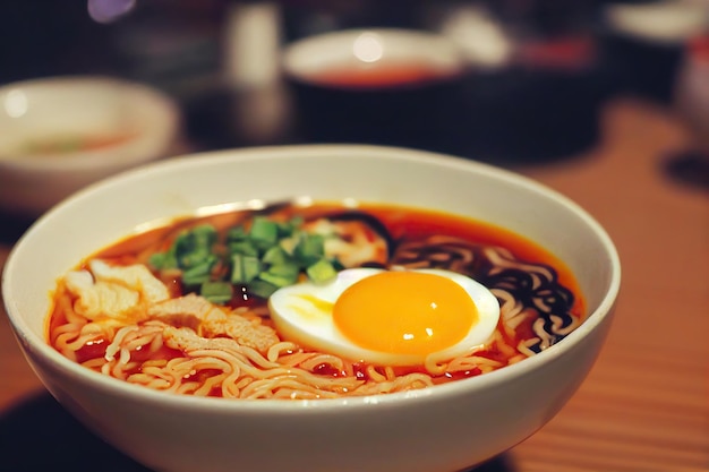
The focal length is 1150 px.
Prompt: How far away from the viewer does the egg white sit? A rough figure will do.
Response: Maybe 12 inches.

